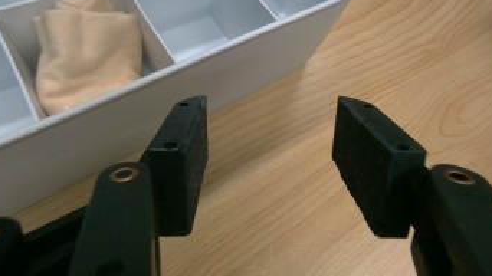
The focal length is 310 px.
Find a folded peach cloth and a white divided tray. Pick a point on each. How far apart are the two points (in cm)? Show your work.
Folded peach cloth: pixel (84, 51), depth ≈ 15.1 cm
White divided tray: pixel (261, 53), depth ≈ 15.6 cm
Difference in the image plane ≈ 8.6 cm
Depth difference = 15.6 − 15.1 = 0.5 cm
Straight-line distance = √(difference in the image plane² + depth difference²) = √(8.6² + 0.5²) = 8.6 cm
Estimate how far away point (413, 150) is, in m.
0.070
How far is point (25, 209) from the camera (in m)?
0.156
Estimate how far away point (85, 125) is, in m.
0.116
